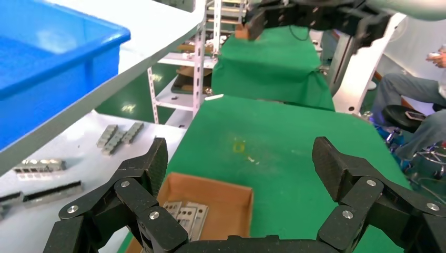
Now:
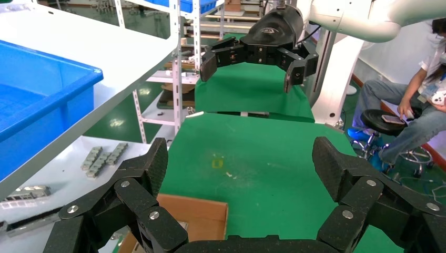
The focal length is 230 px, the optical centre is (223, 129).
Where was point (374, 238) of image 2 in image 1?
hidden
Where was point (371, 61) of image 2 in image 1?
[394, 56]
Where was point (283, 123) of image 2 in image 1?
[307, 110]
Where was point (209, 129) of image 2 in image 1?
[229, 112]
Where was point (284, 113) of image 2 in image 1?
[304, 103]
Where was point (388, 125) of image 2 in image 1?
[411, 121]
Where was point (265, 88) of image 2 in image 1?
[285, 75]
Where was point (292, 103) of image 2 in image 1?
[313, 92]
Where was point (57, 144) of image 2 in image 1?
[79, 106]
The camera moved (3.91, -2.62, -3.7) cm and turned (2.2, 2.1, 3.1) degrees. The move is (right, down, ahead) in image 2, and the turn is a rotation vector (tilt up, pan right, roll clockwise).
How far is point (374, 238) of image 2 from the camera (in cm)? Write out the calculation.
Same point in image 1: hidden, so can't triangulate
Depth ≈ 47.9 cm
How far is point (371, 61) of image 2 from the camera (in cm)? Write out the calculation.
Same point in image 1: (394, 56)
Lens distortion: small
With the camera's turn undone = (394, 56) rotated by (-2.2, -2.1, -3.1) degrees = (376, 59)
Disparity in x = 376 - 371 = 5 px, too small to triangulate
Depth ≈ 277.2 cm
